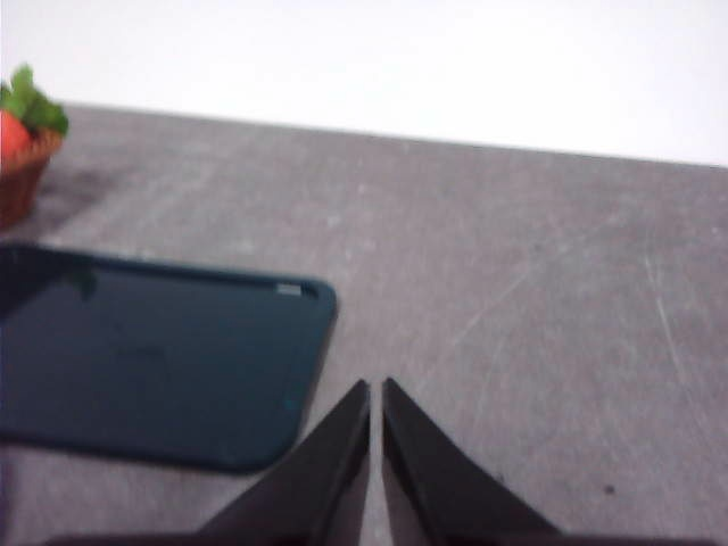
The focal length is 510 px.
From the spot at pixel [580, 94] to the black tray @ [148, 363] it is 58.6 cm.
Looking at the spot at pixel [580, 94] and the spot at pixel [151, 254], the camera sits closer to the spot at pixel [151, 254].
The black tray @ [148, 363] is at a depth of 30.0 cm.
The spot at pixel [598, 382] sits 31.5 cm from the camera.
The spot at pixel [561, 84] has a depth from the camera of 63.8 cm.
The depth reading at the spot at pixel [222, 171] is 55.4 cm.
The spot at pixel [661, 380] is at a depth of 32.0 cm.
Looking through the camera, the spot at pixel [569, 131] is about 66.4 cm away.
